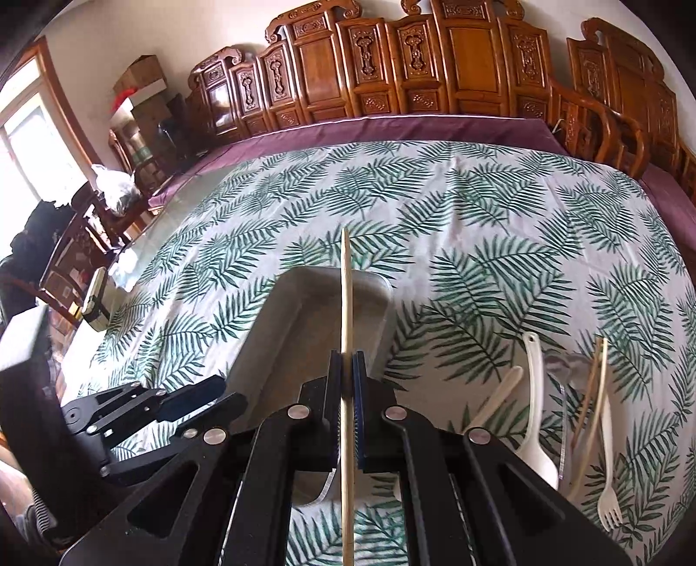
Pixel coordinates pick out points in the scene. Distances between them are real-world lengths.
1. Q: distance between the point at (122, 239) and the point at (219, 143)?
Approx. 34 in
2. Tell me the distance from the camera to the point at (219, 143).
Approx. 56 in
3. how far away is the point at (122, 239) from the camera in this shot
Approx. 44 in
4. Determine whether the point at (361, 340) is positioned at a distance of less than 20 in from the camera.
Yep
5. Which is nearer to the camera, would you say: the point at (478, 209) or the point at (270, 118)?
The point at (478, 209)
